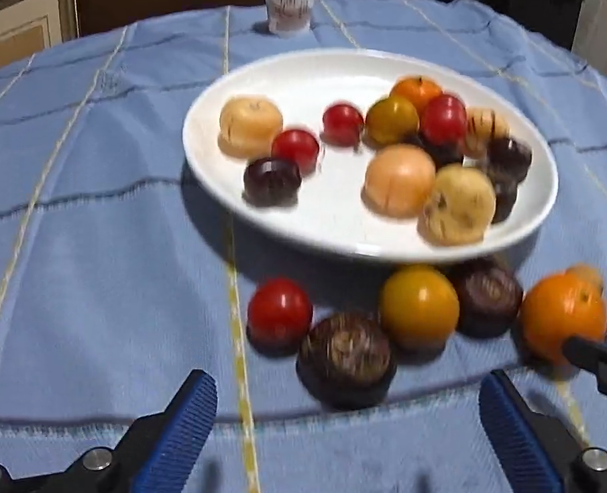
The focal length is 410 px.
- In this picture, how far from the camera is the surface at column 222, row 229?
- 9.6 inches
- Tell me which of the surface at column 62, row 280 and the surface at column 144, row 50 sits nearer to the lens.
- the surface at column 62, row 280
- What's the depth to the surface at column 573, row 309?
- 6.3 inches
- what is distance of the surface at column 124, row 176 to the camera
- 11.0 inches
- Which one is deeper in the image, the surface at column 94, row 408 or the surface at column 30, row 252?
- the surface at column 30, row 252
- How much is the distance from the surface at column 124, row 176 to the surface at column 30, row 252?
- 3.5 inches
